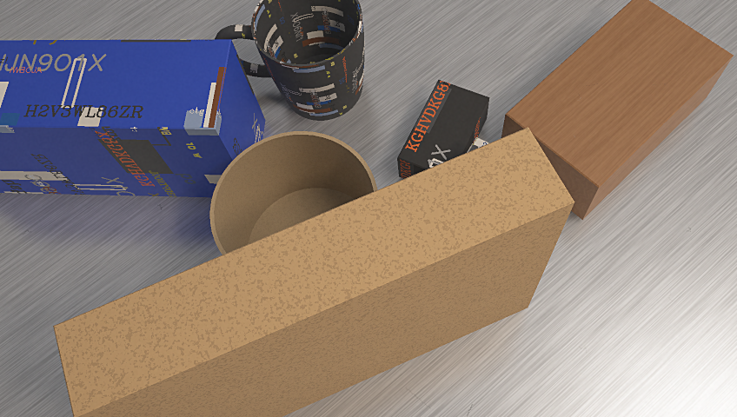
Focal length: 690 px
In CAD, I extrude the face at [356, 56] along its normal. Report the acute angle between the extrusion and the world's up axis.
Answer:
87 deg
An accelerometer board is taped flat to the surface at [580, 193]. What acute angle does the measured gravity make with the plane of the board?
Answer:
0 deg
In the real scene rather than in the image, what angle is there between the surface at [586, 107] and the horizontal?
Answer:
0 deg
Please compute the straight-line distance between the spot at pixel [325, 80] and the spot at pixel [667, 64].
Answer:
233 mm
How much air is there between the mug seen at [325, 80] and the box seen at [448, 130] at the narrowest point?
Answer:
53 mm
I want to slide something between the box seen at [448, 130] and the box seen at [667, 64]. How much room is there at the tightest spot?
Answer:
19 mm
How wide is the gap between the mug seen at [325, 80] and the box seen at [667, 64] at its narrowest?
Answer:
110 mm
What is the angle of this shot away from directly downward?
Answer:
25 deg
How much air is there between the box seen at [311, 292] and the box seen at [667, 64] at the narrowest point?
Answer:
59 mm
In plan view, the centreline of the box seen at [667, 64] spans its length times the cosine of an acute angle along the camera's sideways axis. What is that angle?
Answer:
43 deg
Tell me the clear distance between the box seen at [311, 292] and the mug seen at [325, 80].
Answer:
144 mm
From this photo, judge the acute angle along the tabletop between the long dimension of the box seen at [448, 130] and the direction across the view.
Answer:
64 deg
